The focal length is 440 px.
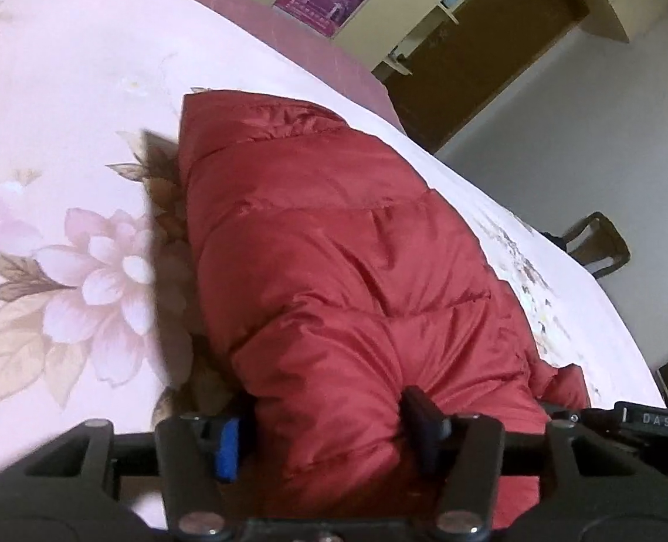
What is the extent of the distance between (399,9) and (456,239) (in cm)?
246.1

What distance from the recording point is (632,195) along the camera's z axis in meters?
2.173

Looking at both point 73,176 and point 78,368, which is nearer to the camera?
point 78,368

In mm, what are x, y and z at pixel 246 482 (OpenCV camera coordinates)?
(-27, 64, 120)

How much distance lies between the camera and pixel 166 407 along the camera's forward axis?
13.3 centimetres

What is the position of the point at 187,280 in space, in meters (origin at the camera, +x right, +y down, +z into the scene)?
(-0.061, 0.004, 0.175)

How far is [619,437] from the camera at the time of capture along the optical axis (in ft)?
0.653

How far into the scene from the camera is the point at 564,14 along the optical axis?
8.621ft

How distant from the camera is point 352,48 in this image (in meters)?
2.290

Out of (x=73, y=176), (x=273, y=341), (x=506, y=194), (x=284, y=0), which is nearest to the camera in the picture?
(x=273, y=341)

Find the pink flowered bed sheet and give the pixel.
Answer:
(20, 102)

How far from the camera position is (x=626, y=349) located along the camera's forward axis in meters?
0.856

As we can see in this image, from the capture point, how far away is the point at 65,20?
22.6 centimetres

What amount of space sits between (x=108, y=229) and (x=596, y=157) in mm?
3002

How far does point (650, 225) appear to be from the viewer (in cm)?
202.8

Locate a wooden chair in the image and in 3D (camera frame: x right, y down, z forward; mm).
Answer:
(594,243), at (1556, -184, 2286)

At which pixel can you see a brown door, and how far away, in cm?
(489,44), 278.7 cm

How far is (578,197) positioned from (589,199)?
0.273ft

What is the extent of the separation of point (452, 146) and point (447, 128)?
213 mm

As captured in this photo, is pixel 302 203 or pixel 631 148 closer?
pixel 302 203

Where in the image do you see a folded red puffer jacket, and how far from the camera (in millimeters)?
(331, 249), 141 millimeters
